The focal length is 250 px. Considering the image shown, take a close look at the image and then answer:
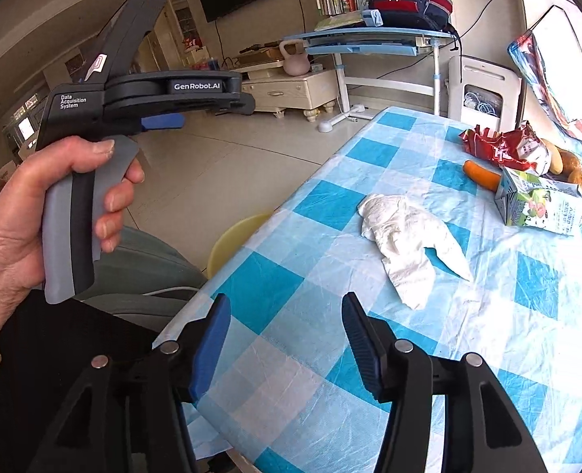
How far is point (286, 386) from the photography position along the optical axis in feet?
0.442

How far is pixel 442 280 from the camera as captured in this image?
160 millimetres

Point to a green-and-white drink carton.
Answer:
[537, 205]

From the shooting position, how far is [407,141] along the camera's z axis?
0.975 ft

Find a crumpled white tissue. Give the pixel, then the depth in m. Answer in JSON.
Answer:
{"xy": [408, 246], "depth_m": 0.180}

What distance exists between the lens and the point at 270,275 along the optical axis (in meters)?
0.197

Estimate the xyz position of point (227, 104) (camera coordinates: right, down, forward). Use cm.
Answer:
(-4.0, -8.5, 13.9)

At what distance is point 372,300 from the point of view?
0.543ft

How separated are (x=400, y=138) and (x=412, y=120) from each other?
7.3 cm

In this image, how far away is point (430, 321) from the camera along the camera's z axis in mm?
143

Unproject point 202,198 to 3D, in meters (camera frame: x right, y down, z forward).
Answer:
(-0.420, -0.183, 1.122)

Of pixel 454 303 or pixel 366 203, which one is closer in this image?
pixel 454 303

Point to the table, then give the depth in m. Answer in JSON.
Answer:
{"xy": [307, 290], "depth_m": 0.182}

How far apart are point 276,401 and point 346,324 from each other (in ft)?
0.238

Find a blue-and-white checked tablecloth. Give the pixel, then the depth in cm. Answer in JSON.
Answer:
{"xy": [323, 327], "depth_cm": 15.9}

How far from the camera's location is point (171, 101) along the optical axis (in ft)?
0.357

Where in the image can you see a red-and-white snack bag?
(501, 147)

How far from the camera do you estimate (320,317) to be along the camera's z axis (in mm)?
165

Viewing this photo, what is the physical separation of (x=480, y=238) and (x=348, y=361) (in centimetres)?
15.8

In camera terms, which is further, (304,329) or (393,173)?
(393,173)

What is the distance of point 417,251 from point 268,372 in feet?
0.459

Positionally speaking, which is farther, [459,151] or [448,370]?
[459,151]
